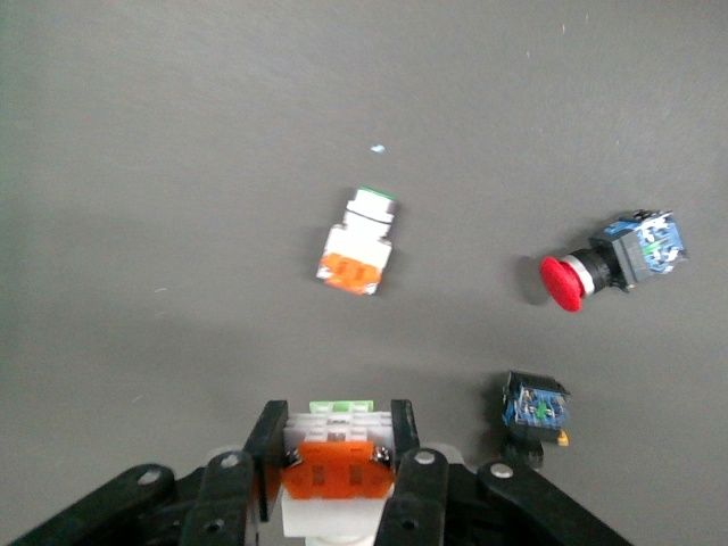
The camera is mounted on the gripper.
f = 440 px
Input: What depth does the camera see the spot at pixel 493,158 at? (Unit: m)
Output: 0.28 metres
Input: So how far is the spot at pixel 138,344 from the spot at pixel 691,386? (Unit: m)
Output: 0.40 metres
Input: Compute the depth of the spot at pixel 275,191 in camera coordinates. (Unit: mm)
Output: 288 millimetres
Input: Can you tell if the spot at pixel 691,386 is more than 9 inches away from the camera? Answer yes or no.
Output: Yes
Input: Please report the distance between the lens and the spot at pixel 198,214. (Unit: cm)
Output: 29 centimetres
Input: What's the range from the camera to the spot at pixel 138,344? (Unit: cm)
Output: 31 centimetres
